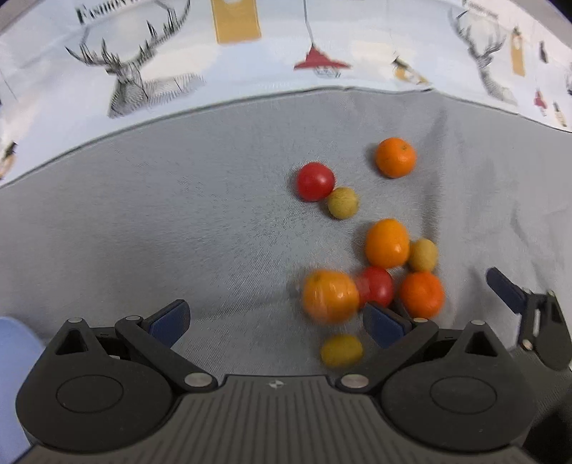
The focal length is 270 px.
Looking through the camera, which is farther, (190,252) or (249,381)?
(190,252)

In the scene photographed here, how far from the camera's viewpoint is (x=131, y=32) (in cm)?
23.7

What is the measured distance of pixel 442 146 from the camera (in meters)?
0.23

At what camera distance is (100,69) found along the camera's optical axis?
25.6 centimetres

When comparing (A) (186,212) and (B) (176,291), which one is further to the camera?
(A) (186,212)

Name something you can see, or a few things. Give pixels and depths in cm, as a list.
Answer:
- grey cloth [178, 214]: 20.4 cm
- blurred orange [329, 296]: 16.2 cm

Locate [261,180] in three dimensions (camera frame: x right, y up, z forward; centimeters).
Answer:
(-1.5, 4.9, 21.8)

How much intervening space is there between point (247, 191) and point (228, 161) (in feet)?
0.12

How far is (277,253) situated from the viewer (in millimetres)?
196

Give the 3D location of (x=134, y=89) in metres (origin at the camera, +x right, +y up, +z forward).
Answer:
(-0.178, 0.185, 0.256)

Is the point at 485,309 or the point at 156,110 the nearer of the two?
the point at 485,309

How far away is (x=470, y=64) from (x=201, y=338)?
592 millimetres

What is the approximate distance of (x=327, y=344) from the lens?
165 millimetres

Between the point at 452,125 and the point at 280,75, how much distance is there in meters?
0.21

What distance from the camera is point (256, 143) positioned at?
23.2 cm

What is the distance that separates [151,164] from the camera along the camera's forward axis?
0.22 m

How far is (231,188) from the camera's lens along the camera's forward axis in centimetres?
21.4

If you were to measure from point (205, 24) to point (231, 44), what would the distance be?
0.163ft
